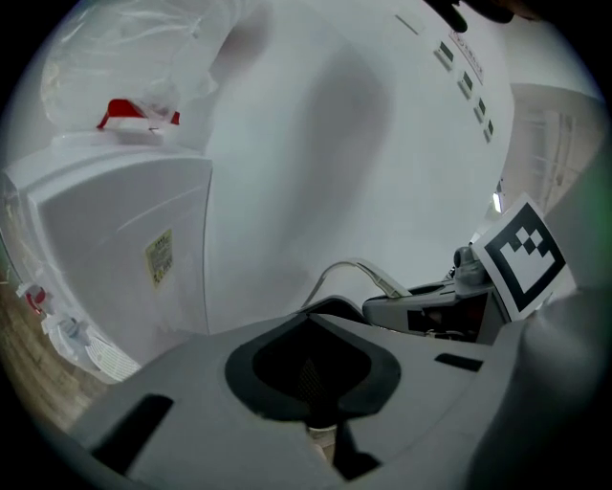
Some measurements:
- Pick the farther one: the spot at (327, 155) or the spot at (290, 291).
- the spot at (290, 291)
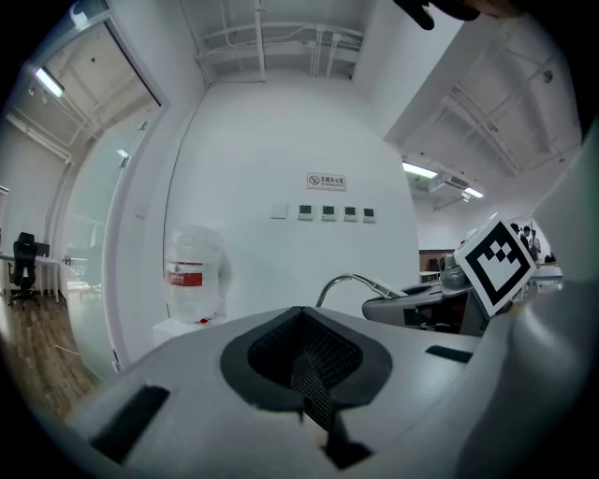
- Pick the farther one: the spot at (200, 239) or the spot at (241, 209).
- the spot at (241, 209)
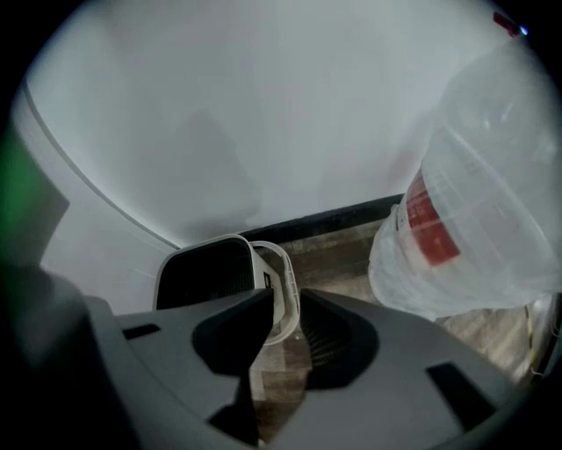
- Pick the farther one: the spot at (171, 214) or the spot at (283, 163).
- the spot at (171, 214)
